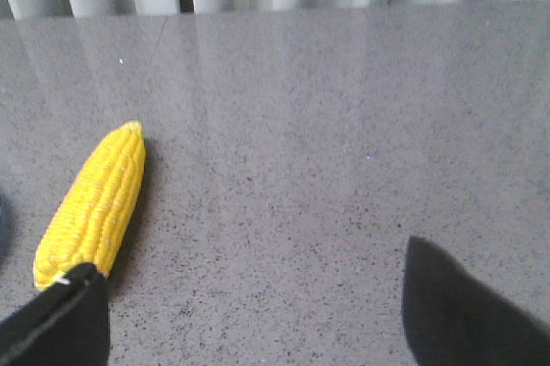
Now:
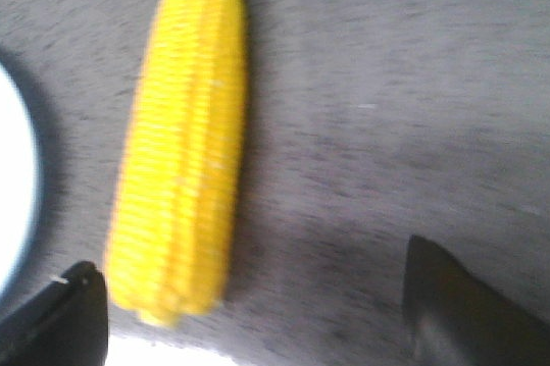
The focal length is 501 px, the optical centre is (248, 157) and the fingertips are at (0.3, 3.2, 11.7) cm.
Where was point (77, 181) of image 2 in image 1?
[19, 248]
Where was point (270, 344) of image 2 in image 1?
[136, 322]
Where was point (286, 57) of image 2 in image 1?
[170, 181]
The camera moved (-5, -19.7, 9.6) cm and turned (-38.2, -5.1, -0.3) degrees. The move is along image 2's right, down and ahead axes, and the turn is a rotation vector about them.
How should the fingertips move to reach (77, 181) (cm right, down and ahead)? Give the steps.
Same point in image 1: (19, 248)
Lens distortion: small
With the camera's turn undone = (19, 248) rotated by (38.2, 5.1, 0.3) degrees = (51, -107)
Disparity in y = -107 − 181 = -288 px
Pixels from centre = -107 − 157 = -264 px
Depth = (focal length × move down − pixels from centre × move ahead) ÷ disparity = (501 × (-19.7) − (-264) × 9.6) ÷ (-288) = (-9869.7 − (-2534.4)) ÷ (-288) = -7335.3 ÷ (-288) = 25.5 cm
Right of the camera = (x − centre x) × depth ÷ focal length = (77 − 248) × 25.5 ÷ 501 = -8.7 cm
Down from the camera = (y − centre y) × depth ÷ focal length = (181 − 157) × 25.5 ÷ 501 = 1.2 cm
From the fingertips = (right, down, depth) − fingertips = (-8.7, 1.2, 25.5) − (0.3, 3.2, 11.7) = (-9.0, -2.0, 13.8) cm
Between the fingers? no
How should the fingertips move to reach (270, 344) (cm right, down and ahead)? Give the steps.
Same point in image 1: (136, 322)
Lens distortion: small
With the camera's turn undone = (136, 322) rotated by (38.2, 5.1, 0.3) degrees = (183, -26)
Disparity in y = -26 − 344 = -370 px
Pixels from centre = -26 − 157 = -183 px
Depth = (focal length × move down − pixels from centre × move ahead) ÷ disparity = (501 × (-19.7) − (-183) × 9.6) ÷ (-370) = (-9869.7 − (-1756.8)) ÷ (-370) = -8112.9 ÷ (-370) = 21.9 cm
Right of the camera = (x − centre x) × depth ÷ focal length = (270 − 248) × 21.9 ÷ 501 = 1.0 cm
Down from the camera = (y − centre y) × depth ÷ focal length = (344 − 157) × 21.9 ÷ 501 = 8.2 cm
From the fingertips = (right, down, depth) − fingertips = (1.0, 8.2, 21.9) − (0.3, 3.2, 11.7) = (0.7, 5.0, 10.2) cm
Between the fingers? no
